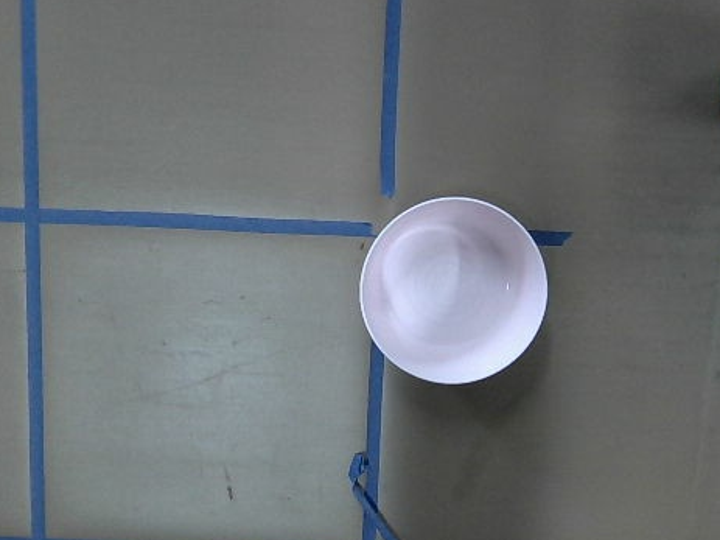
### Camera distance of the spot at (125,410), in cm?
51.3 centimetres

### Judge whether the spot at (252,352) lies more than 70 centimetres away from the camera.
Nope

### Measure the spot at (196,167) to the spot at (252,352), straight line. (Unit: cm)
13.2 centimetres

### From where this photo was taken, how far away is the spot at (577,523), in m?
0.513 metres

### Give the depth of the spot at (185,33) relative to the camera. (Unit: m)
0.485 metres

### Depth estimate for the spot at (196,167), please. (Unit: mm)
494 millimetres

